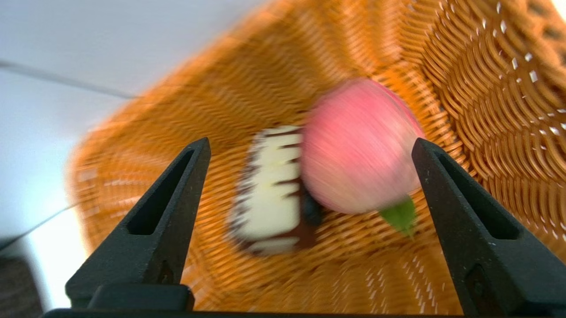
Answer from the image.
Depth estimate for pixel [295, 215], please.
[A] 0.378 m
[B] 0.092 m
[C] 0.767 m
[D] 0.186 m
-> D
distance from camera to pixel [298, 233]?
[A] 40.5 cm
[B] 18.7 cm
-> B
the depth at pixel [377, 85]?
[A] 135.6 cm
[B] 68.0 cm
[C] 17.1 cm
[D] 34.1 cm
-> C
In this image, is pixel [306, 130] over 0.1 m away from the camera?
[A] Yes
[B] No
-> A
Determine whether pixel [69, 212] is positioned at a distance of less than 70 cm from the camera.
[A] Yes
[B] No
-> A
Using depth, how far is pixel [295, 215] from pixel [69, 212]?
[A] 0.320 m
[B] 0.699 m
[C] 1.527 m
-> A
